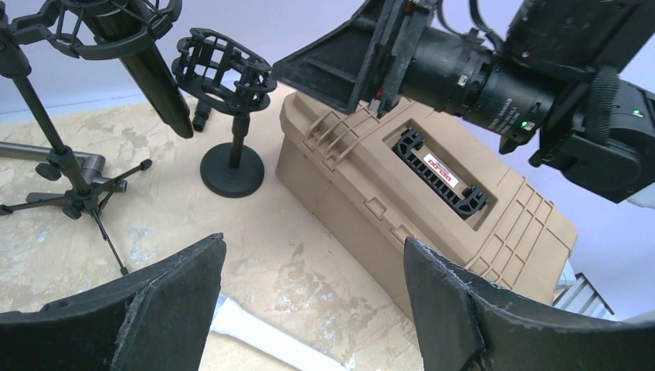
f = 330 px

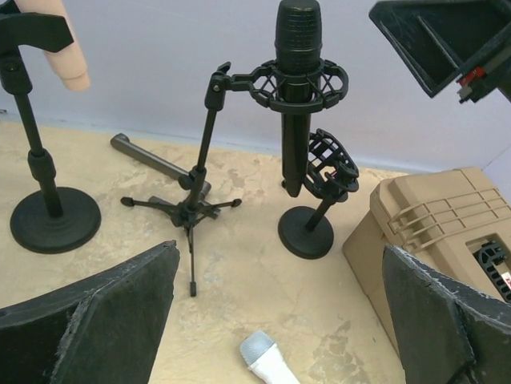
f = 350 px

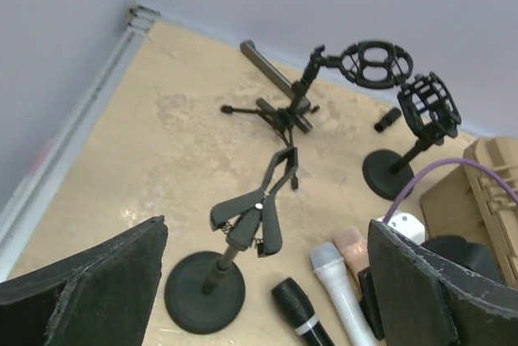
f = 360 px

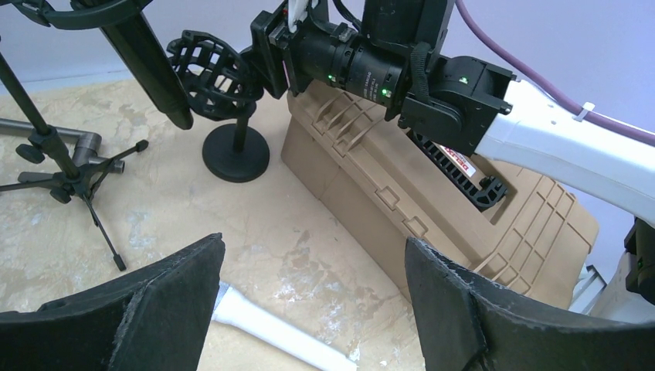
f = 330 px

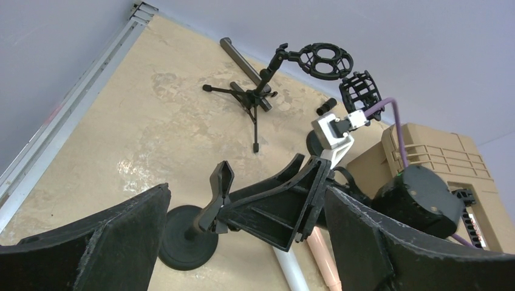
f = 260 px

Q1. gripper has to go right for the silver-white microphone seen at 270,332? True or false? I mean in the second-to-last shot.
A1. false

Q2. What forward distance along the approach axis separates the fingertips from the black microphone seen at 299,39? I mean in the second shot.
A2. About 0.231 m, forward only.

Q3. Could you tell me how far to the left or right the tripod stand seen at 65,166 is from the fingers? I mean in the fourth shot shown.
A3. 0.290 m left.

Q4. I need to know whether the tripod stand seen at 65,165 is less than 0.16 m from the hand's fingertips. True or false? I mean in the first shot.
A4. false

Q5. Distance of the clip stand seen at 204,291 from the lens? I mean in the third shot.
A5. That's 0.474 m.

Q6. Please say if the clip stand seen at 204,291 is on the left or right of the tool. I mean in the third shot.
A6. From what I can see, left.

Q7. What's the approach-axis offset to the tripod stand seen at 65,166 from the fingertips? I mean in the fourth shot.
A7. Approx. 0.183 m.

